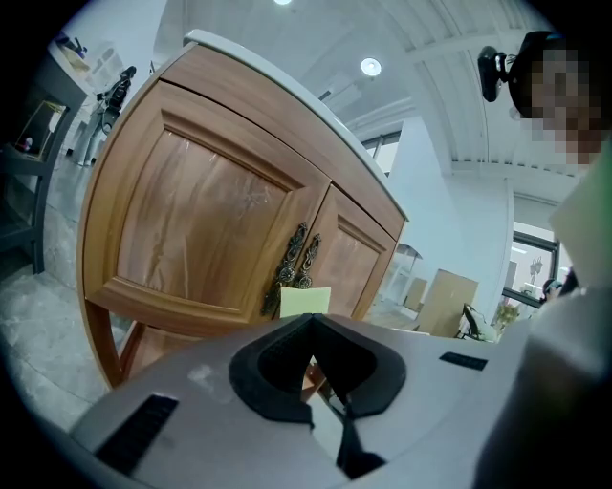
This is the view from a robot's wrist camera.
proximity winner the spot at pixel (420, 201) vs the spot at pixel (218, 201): The spot at pixel (218, 201).
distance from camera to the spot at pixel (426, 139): 2.27 m.
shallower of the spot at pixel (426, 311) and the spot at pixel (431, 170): The spot at pixel (426, 311).
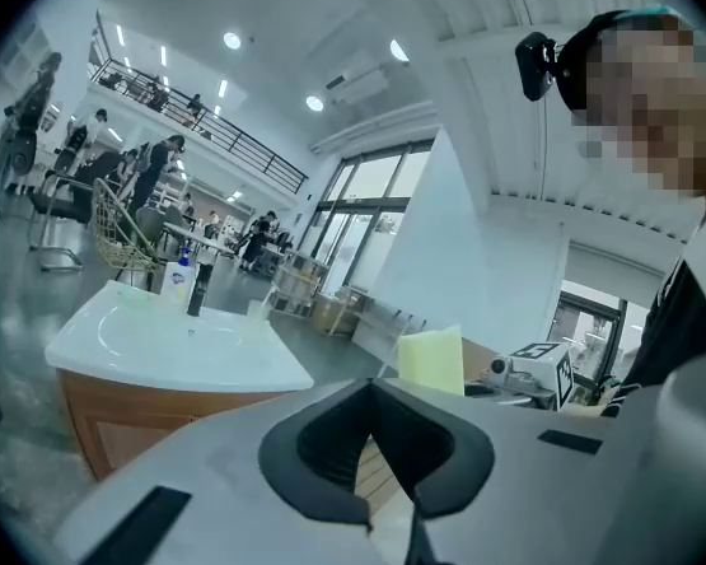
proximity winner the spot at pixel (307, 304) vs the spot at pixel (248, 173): The spot at pixel (307, 304).
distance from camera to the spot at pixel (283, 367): 0.51 m.
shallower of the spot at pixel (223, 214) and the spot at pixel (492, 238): The spot at pixel (492, 238).
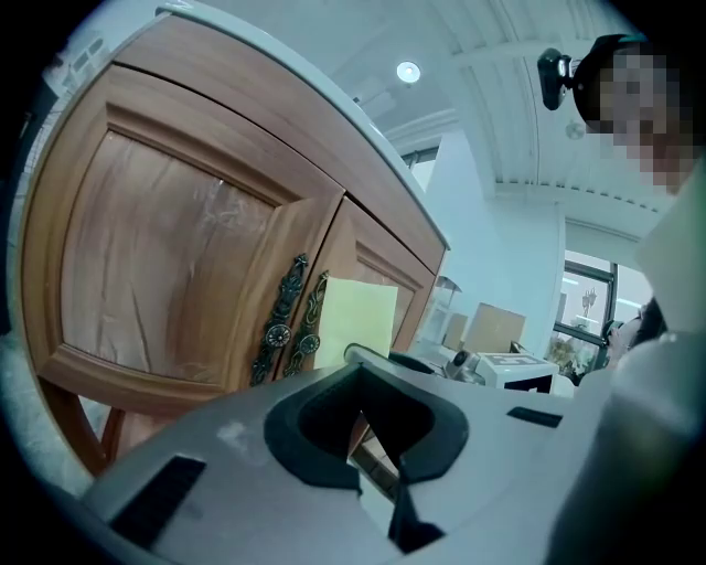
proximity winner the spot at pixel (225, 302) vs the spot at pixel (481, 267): The spot at pixel (225, 302).
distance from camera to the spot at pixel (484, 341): 1.70 m.
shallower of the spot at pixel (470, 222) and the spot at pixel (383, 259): The spot at pixel (383, 259).
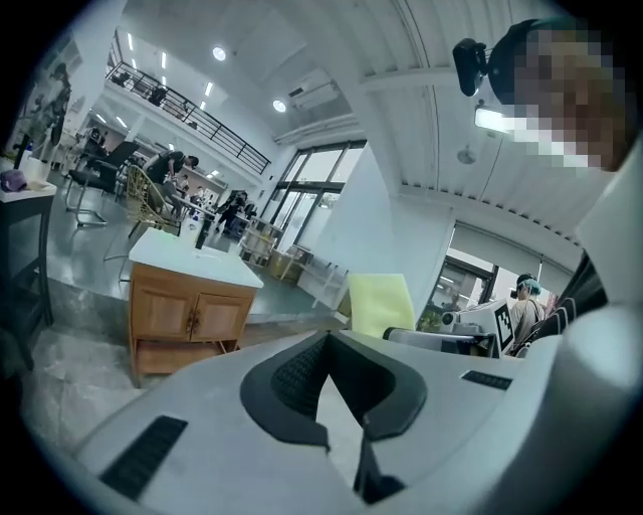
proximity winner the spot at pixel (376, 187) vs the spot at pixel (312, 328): The spot at pixel (312, 328).
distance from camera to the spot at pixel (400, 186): 2.52 m.
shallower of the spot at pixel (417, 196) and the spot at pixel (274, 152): The spot at pixel (417, 196).
